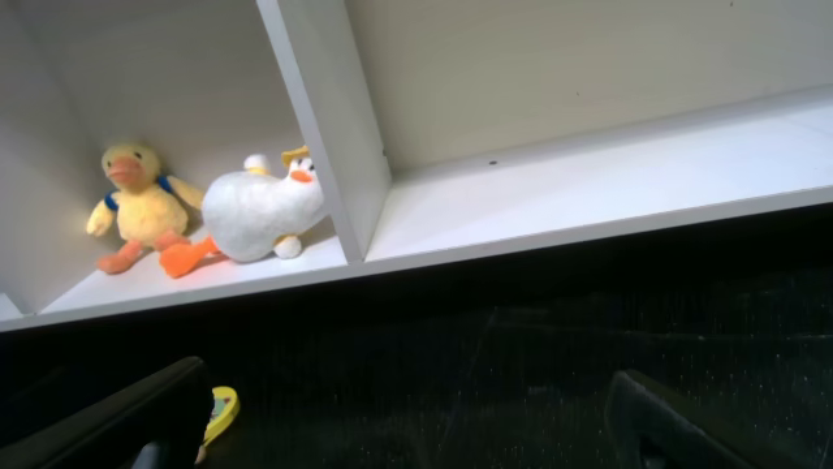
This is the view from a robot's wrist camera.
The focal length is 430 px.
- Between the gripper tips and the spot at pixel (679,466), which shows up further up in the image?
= the gripper tips
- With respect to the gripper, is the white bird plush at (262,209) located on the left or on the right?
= left
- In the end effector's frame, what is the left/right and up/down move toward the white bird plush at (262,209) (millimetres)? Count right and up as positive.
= [-126, -67]
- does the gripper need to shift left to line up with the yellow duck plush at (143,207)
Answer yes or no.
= yes
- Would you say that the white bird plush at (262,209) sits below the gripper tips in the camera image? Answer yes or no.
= no
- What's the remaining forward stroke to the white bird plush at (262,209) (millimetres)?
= 235
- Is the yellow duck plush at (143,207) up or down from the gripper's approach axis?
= down
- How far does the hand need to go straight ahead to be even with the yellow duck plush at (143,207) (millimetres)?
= 315
